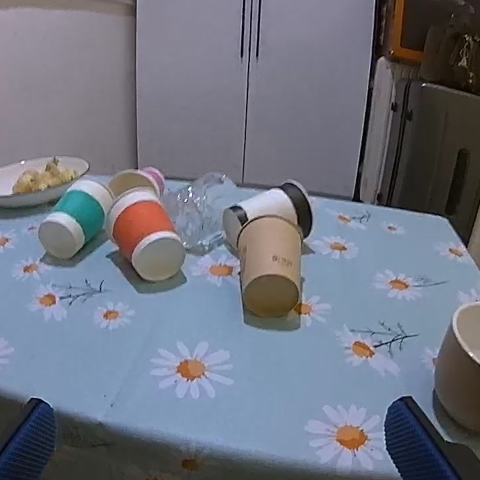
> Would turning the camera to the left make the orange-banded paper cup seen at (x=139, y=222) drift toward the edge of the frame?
no
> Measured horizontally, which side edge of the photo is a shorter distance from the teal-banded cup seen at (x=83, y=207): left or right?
left
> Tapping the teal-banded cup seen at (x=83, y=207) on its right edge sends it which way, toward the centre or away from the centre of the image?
away from the centre
